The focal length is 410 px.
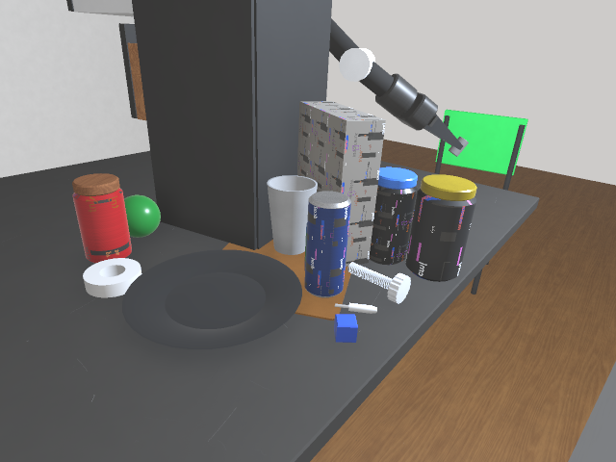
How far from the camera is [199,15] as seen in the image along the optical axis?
0.545 m

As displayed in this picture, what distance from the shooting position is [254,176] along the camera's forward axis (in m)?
0.603

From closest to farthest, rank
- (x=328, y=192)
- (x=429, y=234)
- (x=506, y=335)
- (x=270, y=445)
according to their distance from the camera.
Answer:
(x=270, y=445)
(x=328, y=192)
(x=429, y=234)
(x=506, y=335)

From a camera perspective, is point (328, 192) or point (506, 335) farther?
point (506, 335)

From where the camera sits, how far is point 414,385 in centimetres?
154.6

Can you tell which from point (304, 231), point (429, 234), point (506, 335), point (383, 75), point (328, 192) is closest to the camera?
point (328, 192)

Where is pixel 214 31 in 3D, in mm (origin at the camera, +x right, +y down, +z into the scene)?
(-125, -266, 543)

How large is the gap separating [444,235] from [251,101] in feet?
1.050

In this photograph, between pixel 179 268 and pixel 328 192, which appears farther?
pixel 179 268

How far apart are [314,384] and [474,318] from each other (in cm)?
174.9

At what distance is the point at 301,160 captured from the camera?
0.684 meters

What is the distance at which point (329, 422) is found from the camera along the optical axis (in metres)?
0.370

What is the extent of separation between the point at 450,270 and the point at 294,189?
271 mm

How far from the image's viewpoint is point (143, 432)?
35.1cm

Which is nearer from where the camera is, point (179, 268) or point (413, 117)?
point (179, 268)

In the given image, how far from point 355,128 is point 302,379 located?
12.32 inches

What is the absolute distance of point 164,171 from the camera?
68.4 centimetres

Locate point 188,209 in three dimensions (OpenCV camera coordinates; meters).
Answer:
(-0.203, -0.037, 0.690)

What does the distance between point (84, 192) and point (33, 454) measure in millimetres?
328

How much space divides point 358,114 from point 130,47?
0.383 meters

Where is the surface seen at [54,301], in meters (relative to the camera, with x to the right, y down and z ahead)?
(-0.319, 0.089, 0.512)

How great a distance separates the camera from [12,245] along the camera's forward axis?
637mm

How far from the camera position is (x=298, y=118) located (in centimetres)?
67.3
